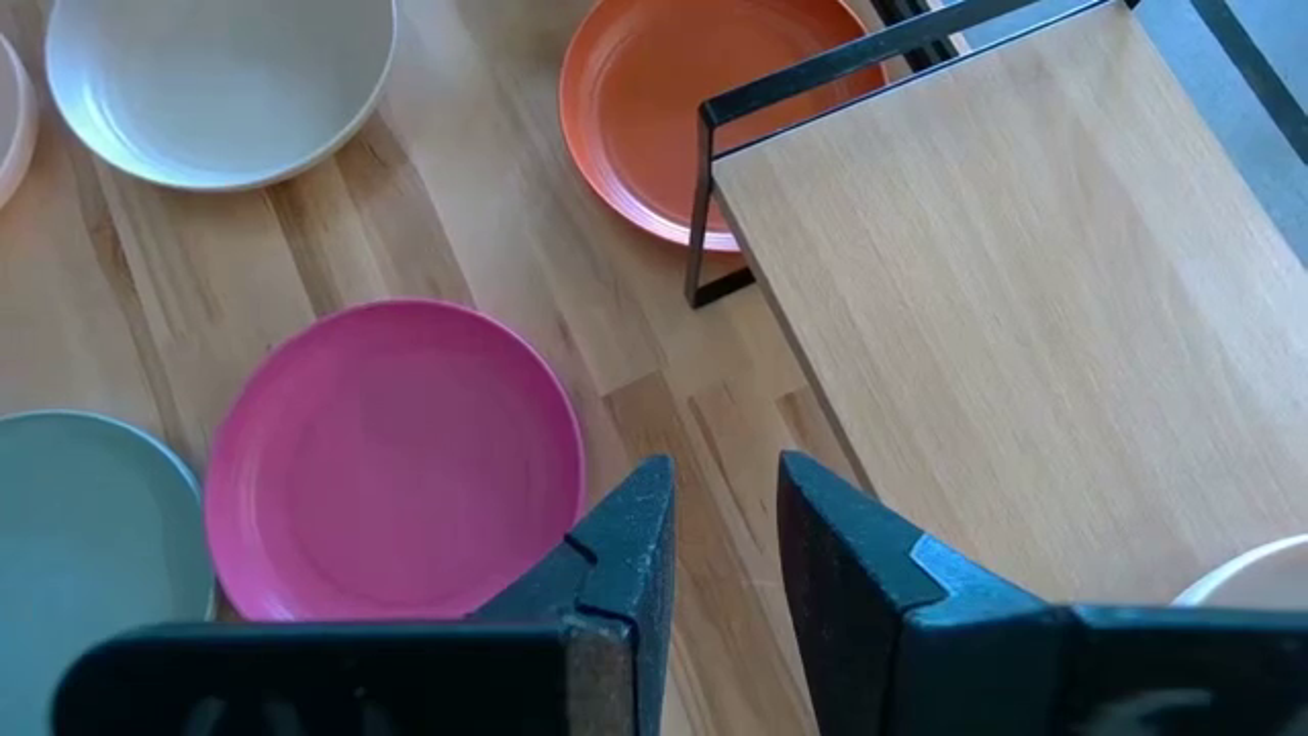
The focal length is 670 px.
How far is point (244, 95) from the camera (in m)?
0.408
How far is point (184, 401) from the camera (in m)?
0.373
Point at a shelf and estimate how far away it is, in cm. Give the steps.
Position in the image: (982, 307)
Opposite edges: (950, 63), (1210, 568)
Size in the image = sqrt((1210 - 950)^2 + (568 - 63)^2) = 568 px
True size ≈ 21.5 cm
Depth = focal length * true size / size in the image = 670 * 21.5 / 568 = 25.4 cm
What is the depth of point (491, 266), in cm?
39.8
